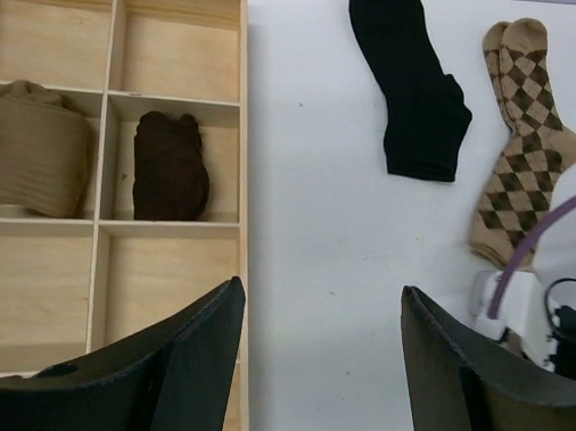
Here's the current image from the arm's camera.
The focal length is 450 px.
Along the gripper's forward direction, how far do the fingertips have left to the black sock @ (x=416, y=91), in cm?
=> 34.7
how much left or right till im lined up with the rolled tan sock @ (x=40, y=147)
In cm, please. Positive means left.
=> 21.8
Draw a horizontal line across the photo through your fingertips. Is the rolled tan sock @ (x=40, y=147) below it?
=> no
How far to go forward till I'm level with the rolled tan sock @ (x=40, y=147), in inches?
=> 7.0
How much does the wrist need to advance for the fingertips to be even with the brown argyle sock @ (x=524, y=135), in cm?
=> 33.9
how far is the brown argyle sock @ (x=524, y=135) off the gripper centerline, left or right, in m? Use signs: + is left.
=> -0.213
